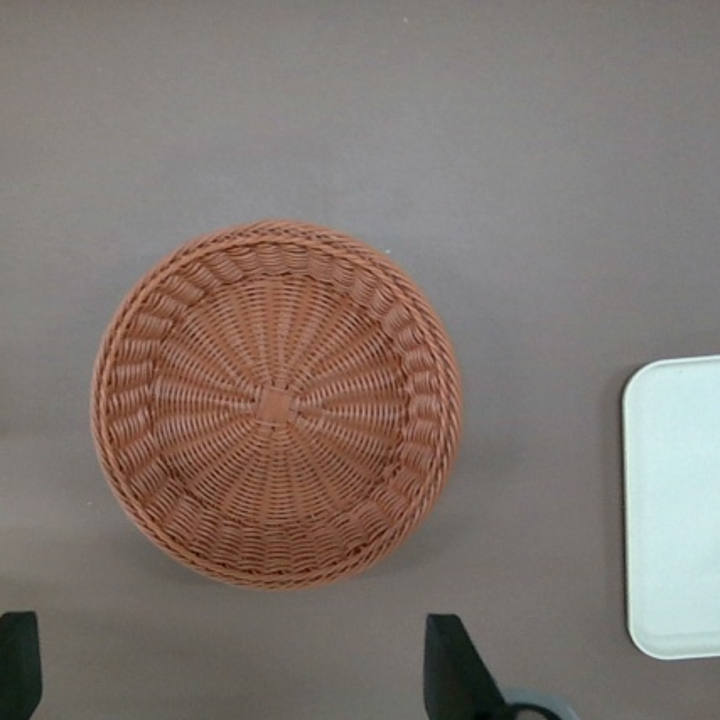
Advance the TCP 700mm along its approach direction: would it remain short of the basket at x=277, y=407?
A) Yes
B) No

B) No

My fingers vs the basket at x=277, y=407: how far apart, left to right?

right 7mm

